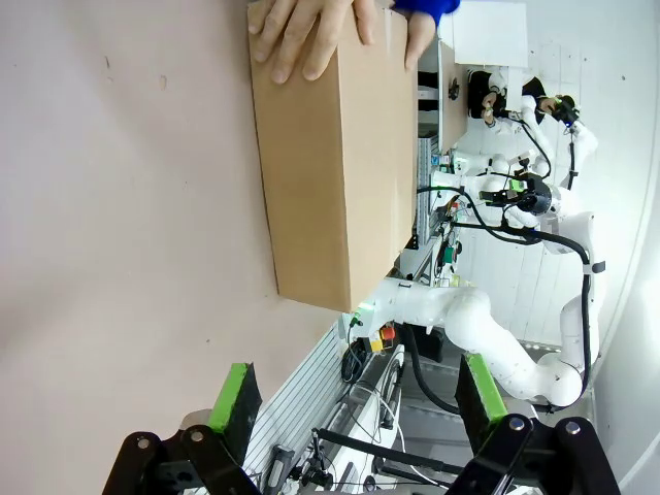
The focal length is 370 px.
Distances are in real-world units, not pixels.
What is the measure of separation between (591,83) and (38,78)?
334.1 centimetres

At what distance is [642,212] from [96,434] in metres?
3.653

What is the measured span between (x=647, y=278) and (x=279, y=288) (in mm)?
3405

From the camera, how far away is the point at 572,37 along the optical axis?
7.151ft

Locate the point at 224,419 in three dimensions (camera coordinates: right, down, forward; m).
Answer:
(-0.032, 0.050, 0.103)

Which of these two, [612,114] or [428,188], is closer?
[428,188]

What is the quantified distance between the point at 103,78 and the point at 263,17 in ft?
0.564

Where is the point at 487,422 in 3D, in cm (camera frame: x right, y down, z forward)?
(4.6, 5.0, 9.6)

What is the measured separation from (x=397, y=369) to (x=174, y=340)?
1.120 meters

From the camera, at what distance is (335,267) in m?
0.412

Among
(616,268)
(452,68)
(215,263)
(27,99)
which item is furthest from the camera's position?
(616,268)

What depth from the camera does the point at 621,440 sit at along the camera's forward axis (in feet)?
7.352

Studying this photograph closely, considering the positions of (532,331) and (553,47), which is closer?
(553,47)

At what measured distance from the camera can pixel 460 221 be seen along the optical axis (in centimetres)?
261.8

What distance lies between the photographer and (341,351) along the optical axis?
1069 mm

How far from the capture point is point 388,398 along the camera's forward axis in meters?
1.237

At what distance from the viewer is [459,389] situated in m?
0.131

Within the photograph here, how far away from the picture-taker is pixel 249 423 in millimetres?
120

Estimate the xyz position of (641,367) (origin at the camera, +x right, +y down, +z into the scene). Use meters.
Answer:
(2.608, 0.957, 2.243)

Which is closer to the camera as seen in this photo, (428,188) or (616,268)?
(428,188)

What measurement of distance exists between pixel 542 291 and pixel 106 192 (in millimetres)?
3662

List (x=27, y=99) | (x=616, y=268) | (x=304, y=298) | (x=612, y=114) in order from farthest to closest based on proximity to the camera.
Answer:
(x=616, y=268)
(x=612, y=114)
(x=304, y=298)
(x=27, y=99)

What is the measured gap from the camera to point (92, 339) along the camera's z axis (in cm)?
23.8
